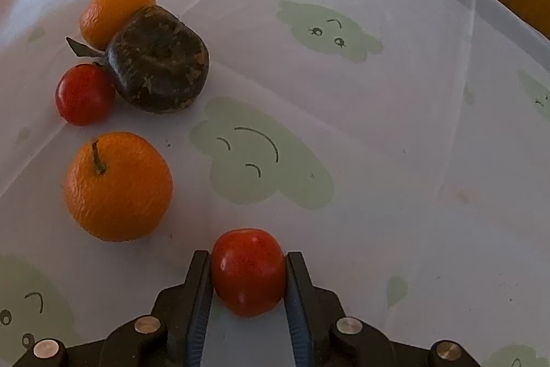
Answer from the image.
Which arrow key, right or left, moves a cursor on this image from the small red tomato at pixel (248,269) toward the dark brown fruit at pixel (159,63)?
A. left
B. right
A
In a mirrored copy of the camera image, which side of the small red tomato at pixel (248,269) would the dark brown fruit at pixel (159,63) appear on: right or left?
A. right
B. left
A
